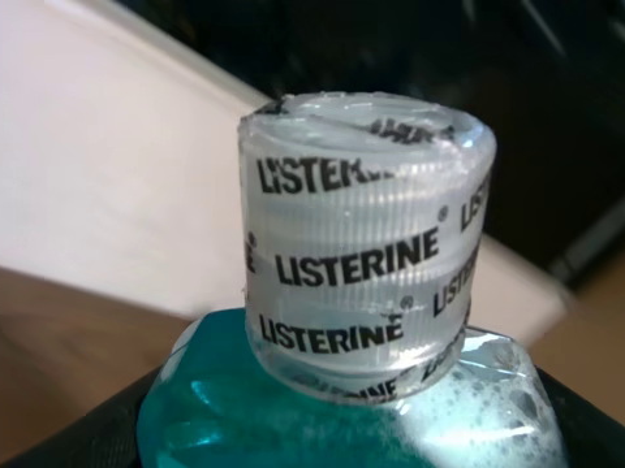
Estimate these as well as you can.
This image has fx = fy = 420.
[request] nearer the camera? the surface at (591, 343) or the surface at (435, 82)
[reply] surface at (435, 82)
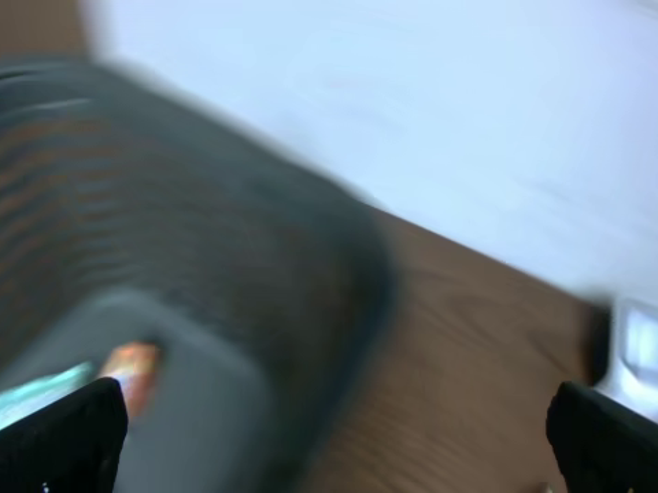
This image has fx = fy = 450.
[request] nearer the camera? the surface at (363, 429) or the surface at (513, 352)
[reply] surface at (363, 429)
